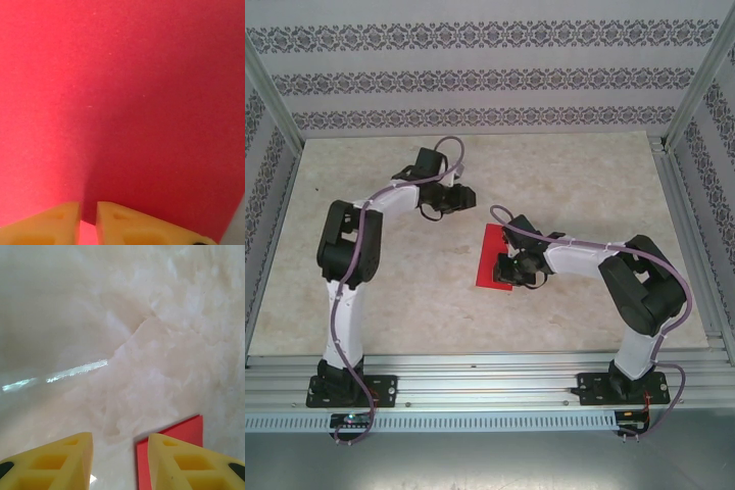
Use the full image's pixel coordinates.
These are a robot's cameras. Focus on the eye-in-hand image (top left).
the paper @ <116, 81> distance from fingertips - 4.8 cm.
